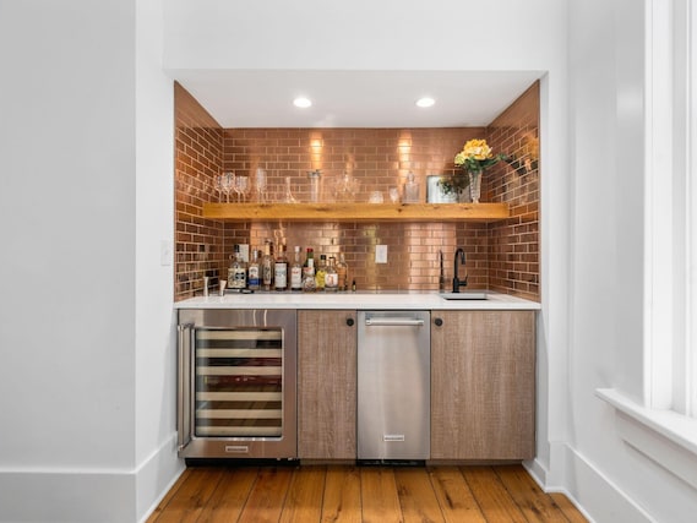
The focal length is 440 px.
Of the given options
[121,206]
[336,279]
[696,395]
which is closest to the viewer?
[696,395]

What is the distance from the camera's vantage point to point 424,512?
196cm

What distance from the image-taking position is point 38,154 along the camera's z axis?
1899 mm

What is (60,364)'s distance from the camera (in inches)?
75.0

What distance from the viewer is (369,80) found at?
2.28 metres

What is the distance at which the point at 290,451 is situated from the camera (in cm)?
229

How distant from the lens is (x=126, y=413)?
75.3 inches

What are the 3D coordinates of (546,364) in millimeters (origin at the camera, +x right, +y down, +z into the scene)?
(979, 507, 2169)

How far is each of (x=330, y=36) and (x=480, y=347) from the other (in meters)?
1.73

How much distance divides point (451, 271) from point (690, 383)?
5.53 feet

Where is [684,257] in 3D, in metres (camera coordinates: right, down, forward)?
(1.16, -0.01, 1.52)

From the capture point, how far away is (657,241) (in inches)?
62.0

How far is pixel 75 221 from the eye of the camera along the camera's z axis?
6.25 feet

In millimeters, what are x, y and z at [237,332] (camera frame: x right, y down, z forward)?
(-577, 369, 2306)

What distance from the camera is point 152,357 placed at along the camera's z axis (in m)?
2.07

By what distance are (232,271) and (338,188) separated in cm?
90

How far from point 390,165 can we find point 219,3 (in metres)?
1.43

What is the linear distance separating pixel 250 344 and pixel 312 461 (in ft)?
2.41

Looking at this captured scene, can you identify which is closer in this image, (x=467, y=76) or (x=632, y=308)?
(x=632, y=308)

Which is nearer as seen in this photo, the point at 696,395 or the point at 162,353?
the point at 696,395

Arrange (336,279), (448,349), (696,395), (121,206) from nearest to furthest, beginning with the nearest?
(696,395) → (121,206) → (448,349) → (336,279)

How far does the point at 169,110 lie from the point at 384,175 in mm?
1435

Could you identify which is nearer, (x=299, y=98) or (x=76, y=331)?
(x=76, y=331)
